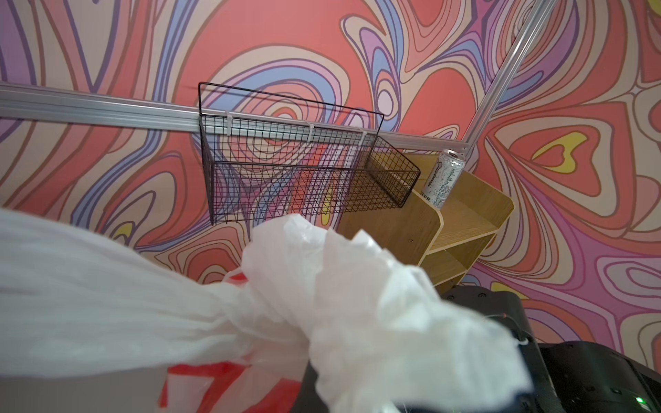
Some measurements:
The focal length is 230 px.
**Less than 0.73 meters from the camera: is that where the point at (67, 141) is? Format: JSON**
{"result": true}

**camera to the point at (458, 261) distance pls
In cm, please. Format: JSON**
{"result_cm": 72.0}

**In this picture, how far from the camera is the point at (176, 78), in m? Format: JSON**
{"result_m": 0.361}

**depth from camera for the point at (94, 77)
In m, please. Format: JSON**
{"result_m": 0.316}

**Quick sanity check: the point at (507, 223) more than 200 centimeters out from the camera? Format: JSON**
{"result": false}

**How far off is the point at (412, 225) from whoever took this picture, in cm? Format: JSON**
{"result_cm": 47.4}

